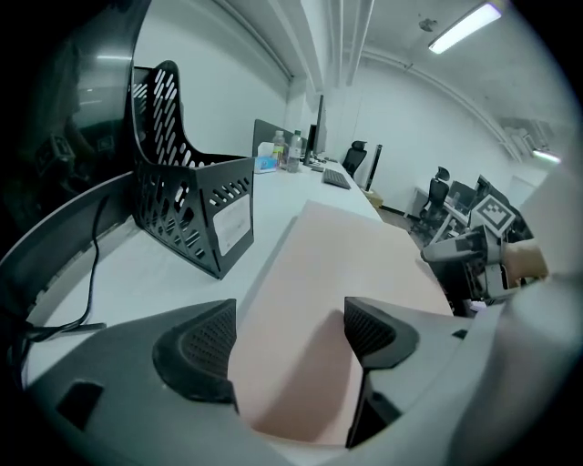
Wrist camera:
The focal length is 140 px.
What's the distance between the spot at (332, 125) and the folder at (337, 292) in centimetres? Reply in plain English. A straight line from the spot at (332, 125) to the folder at (337, 292) would be 292.7 centimeters long.
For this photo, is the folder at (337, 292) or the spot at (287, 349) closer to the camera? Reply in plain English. Between the folder at (337, 292) and the spot at (287, 349), the one that comes first in depth is the spot at (287, 349).
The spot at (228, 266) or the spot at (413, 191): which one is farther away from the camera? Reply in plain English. From the camera's viewpoint, the farther of the spot at (228, 266) and the spot at (413, 191) is the spot at (413, 191).
